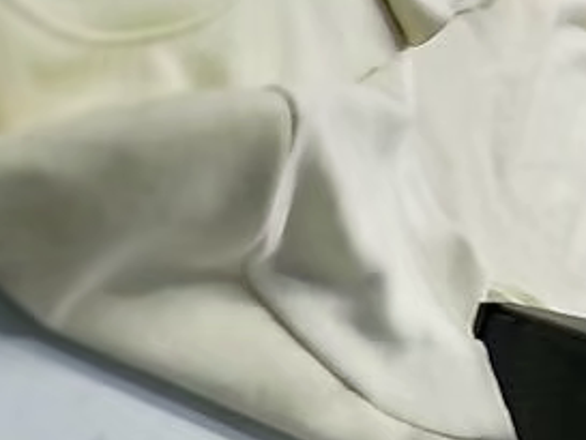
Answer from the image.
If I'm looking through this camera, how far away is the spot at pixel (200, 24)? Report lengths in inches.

5.0 inches.

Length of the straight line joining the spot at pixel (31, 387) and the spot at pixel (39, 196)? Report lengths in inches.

1.4 inches.

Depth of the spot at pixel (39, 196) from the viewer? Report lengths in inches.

3.5 inches.

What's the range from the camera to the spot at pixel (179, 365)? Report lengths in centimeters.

12.1 centimeters.

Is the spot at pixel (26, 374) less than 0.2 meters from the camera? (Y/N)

Y.

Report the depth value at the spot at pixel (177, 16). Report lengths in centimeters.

12.1 centimeters.

